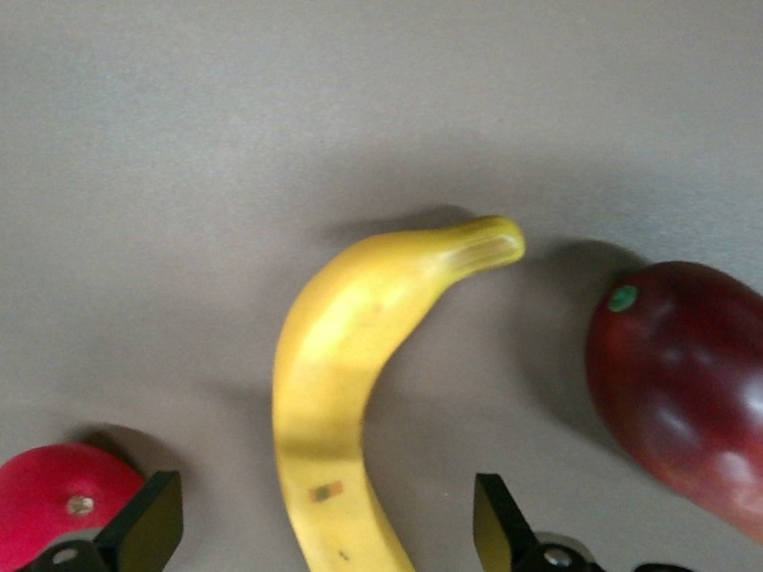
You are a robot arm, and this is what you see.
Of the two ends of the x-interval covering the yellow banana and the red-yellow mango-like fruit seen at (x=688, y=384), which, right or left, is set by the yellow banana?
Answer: Left.
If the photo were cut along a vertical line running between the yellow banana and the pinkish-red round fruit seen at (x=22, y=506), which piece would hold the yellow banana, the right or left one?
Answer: Right.
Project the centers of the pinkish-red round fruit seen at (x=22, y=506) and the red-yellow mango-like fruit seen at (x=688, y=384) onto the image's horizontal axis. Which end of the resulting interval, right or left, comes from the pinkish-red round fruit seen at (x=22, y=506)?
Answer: Left.
